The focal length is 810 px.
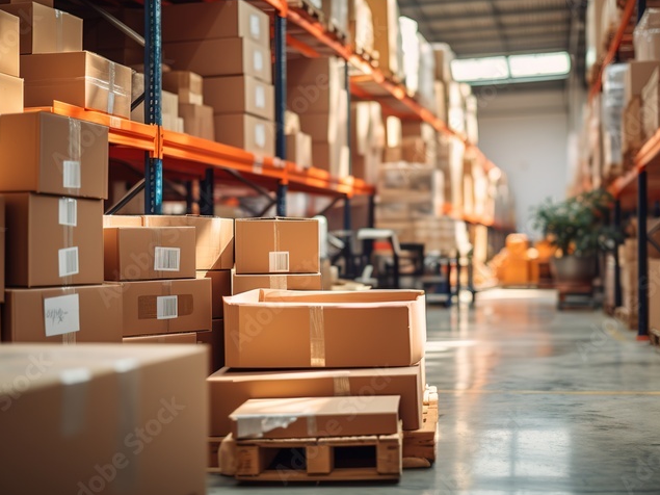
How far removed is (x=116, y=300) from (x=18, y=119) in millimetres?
1012

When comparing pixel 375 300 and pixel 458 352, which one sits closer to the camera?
pixel 375 300

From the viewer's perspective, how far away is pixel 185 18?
7806 millimetres

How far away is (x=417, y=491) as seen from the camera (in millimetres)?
3415

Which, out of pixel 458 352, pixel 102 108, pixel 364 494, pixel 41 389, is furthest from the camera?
pixel 458 352

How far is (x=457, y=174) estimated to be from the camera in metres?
15.9

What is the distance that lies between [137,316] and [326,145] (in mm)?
5677

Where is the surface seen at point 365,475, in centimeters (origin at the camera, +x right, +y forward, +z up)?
(16, 355, -100)

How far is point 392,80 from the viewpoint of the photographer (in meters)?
12.5

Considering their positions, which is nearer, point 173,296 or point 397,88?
point 173,296

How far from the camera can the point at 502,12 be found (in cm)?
2148

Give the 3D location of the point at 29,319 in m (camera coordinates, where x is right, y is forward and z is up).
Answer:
(-1.28, 3.55, -0.31)

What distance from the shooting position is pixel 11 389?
2188 millimetres

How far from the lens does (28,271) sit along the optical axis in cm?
354

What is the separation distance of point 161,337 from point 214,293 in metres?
0.68

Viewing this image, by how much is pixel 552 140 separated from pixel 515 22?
6.69 metres

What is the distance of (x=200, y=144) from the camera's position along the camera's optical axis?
273 inches

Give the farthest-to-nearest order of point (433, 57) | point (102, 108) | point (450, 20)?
1. point (450, 20)
2. point (433, 57)
3. point (102, 108)

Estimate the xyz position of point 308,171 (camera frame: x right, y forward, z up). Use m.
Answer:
(-0.25, 9.35, 0.88)

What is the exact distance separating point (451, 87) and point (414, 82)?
3.56 m

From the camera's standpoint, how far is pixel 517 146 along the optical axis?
2832cm

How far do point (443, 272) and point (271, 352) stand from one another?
1157 centimetres

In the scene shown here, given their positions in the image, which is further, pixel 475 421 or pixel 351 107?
pixel 351 107
